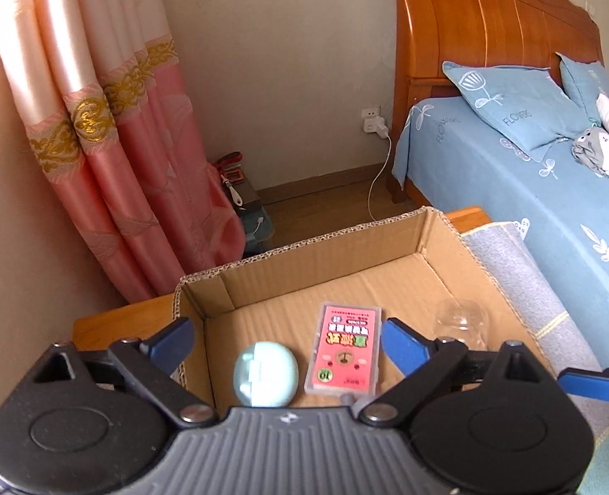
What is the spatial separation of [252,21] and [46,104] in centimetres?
79.5

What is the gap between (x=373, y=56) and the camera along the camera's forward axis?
975mm

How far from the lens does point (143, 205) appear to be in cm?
38.2

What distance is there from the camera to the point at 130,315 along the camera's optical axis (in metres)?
0.307

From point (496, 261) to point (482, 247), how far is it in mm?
26

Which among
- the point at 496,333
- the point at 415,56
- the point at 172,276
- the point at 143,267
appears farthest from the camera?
the point at 415,56

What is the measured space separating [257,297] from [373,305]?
0.366ft

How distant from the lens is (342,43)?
914 millimetres

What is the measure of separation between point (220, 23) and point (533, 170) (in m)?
0.995

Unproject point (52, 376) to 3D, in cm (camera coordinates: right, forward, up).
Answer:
(-7.6, 6.6, -4.0)

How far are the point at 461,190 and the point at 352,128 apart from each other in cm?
53.4

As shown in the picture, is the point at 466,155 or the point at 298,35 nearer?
the point at 466,155

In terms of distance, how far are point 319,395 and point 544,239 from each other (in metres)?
0.651

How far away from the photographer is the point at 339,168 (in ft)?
4.223

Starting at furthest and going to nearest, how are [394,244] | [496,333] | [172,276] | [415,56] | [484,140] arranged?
[415,56], [484,140], [172,276], [394,244], [496,333]

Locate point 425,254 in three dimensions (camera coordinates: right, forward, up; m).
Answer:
(0.133, 0.326, -0.007)

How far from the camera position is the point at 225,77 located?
88.4cm

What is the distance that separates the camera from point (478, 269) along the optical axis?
240 mm

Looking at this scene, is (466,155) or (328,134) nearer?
(466,155)

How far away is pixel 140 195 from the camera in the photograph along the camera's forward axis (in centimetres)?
37.1

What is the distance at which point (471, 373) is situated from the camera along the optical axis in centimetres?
8.4

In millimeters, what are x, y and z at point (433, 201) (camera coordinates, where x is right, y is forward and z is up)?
(433, 980, 154)

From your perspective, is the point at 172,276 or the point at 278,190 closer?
the point at 172,276
